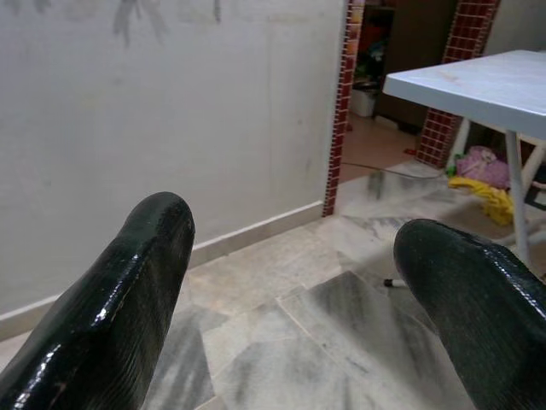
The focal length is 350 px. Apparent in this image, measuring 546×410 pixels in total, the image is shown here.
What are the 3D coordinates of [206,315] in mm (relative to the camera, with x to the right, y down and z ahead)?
(-230, 352, 1146)

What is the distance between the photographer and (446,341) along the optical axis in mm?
82

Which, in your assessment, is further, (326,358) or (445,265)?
(326,358)

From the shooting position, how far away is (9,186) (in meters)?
0.890

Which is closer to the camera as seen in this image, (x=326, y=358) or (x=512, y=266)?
(x=512, y=266)

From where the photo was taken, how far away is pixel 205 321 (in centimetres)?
112.2

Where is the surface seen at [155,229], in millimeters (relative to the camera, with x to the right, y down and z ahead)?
(-27, 5, 78)

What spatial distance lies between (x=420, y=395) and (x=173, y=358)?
693 millimetres

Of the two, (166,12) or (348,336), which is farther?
(348,336)

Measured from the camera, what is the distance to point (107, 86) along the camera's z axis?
91.3cm

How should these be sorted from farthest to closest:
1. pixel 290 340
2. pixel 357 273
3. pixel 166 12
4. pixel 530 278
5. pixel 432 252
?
pixel 357 273 > pixel 290 340 > pixel 166 12 > pixel 432 252 > pixel 530 278

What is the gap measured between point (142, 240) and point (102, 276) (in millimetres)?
12

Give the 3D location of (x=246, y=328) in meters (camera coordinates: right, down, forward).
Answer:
(-0.092, 0.381, 1.108)

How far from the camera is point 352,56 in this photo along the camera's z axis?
131.5cm

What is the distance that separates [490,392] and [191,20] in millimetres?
1091

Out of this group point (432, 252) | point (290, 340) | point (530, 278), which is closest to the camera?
point (530, 278)

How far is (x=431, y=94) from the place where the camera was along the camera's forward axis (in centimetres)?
80.8

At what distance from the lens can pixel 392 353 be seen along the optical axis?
3.412 ft

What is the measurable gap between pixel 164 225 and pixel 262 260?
1321 mm

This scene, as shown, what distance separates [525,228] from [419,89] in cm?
47.9

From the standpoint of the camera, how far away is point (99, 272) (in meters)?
0.064

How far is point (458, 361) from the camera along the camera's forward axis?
78 millimetres

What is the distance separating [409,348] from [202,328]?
2.106 ft
